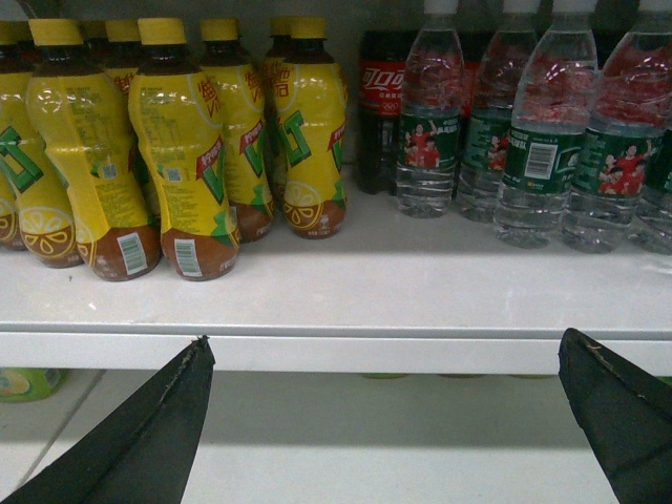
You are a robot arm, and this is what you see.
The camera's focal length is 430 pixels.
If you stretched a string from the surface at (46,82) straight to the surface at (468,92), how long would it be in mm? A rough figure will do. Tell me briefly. I'd say 370 mm.
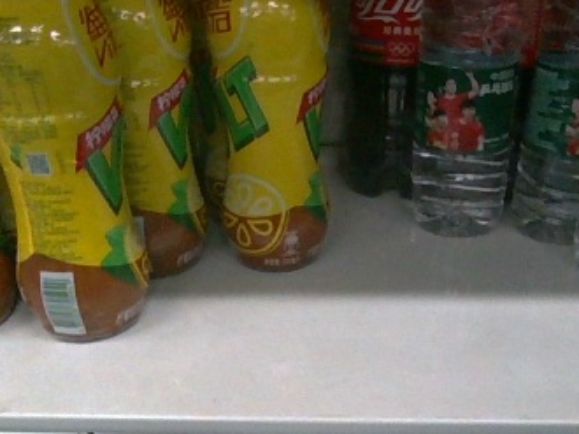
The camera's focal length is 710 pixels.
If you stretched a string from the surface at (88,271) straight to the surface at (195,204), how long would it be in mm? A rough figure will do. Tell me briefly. I'd say 98 mm.
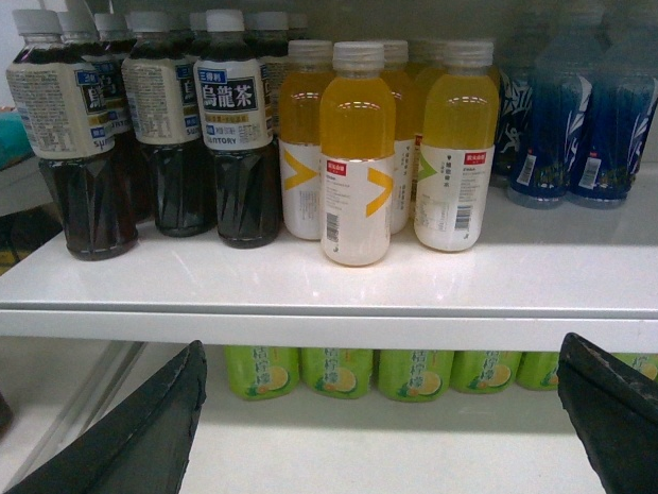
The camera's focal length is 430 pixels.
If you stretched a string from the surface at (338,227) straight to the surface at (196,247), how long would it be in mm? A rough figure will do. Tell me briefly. I'd say 153 mm.
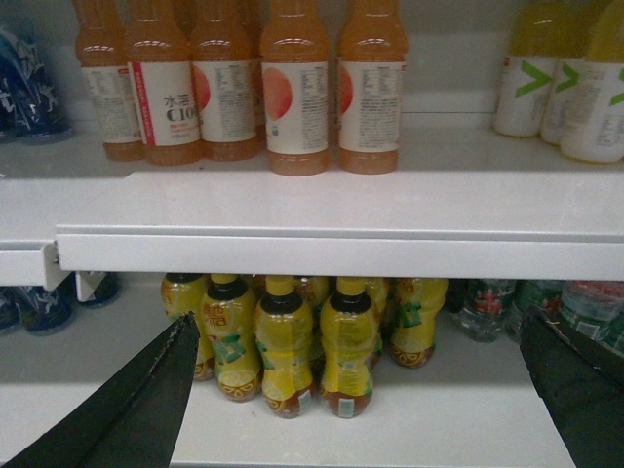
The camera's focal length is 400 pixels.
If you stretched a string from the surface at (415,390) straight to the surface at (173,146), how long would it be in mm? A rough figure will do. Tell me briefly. I'd say 437 mm.
